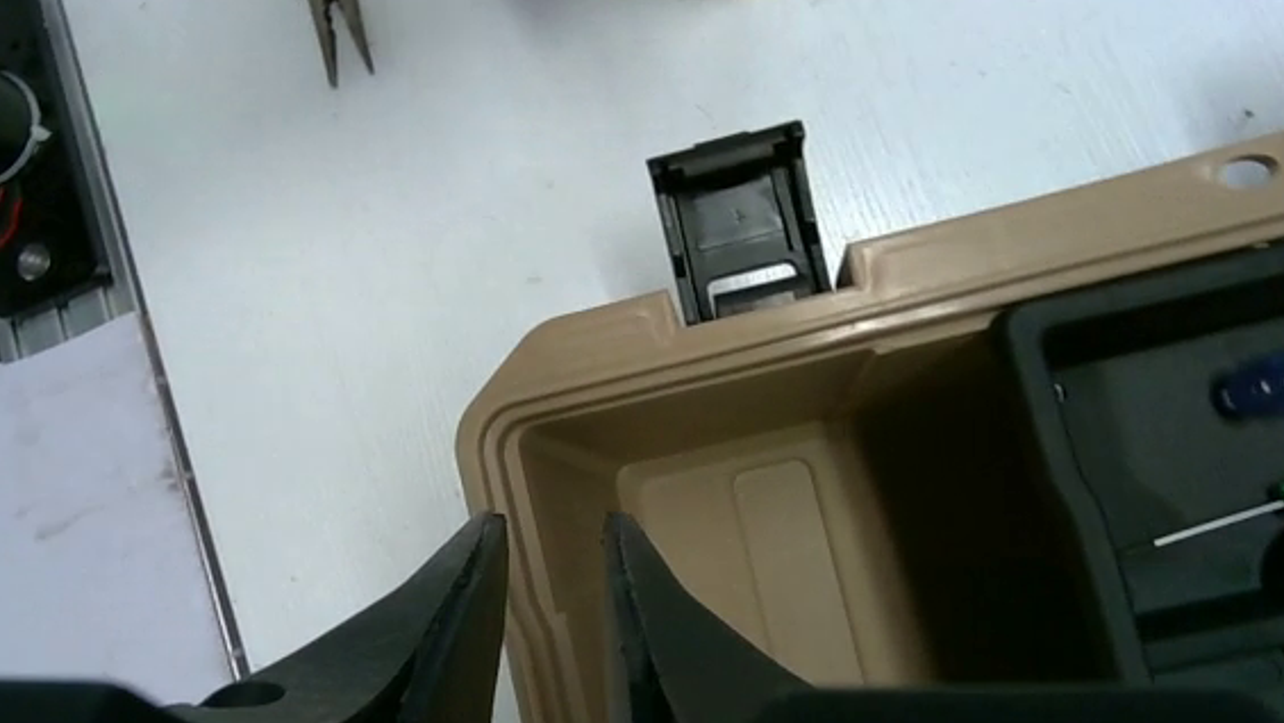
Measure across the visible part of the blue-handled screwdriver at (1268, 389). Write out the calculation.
Physical size ≈ 1.9 cm
Opposite edges: (1259, 355), (1276, 417)
Size in pixels = sqrt((1276 - 1259)^2 + (417 - 355)^2) = 64 px
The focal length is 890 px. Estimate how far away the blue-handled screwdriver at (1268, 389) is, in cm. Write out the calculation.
Depth = focal length * physical size / size in pixels = 890 * 1.9 / 64 = 26.4 cm
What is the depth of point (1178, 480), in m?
0.267
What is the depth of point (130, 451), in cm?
46.9
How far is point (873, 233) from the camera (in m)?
0.414
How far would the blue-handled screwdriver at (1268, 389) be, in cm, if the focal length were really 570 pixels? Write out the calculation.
Depth = focal length * physical size / size in pixels = 570 * 1.9 / 64 = 16.9 cm
